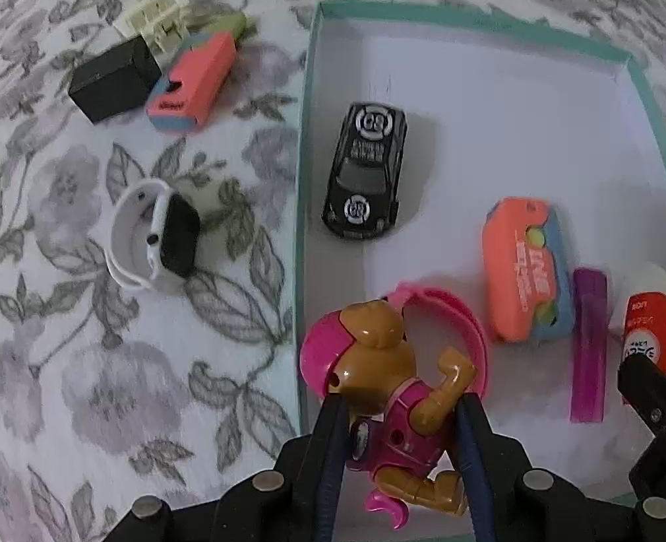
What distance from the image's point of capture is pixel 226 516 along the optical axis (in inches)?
2.51

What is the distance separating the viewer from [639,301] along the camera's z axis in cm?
14.5

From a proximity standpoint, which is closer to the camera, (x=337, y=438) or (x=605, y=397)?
(x=337, y=438)

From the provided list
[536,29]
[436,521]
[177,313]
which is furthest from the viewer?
[536,29]

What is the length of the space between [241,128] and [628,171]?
24.6 cm

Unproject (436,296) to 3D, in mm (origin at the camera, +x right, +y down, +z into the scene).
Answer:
(45, 11, 175)

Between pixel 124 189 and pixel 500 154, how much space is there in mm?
218

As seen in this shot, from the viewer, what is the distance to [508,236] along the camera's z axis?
0.570 ft

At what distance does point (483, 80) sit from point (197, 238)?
19.6 centimetres

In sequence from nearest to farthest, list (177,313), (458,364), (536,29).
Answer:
(458,364)
(177,313)
(536,29)

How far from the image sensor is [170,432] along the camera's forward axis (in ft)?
0.578

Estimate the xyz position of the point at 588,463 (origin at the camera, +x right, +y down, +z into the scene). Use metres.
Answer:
(0.131, 0.100, 0.163)

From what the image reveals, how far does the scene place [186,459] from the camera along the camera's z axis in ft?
0.566

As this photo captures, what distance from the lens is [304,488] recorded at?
73mm

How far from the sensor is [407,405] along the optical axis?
0.111 meters

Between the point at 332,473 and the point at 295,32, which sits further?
the point at 295,32

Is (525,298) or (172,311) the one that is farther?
(172,311)

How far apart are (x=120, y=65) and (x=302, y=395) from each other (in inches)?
8.23

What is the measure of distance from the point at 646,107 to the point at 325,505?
0.306 meters

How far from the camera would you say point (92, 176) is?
0.216m

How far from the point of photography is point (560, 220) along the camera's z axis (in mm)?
200

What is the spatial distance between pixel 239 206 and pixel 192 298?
0.053 meters

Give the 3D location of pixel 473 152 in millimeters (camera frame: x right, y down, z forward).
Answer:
(77, -68, 212)
